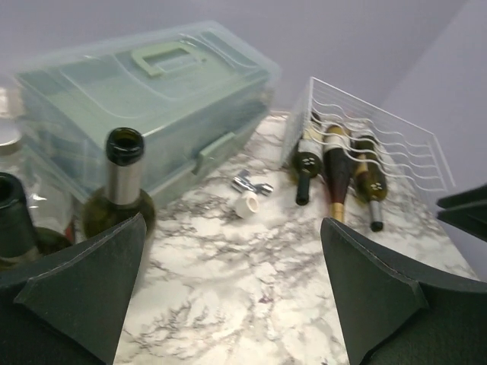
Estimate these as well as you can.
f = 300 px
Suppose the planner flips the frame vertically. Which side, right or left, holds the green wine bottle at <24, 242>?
Left.
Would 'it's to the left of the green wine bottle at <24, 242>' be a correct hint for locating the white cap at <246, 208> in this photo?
No.
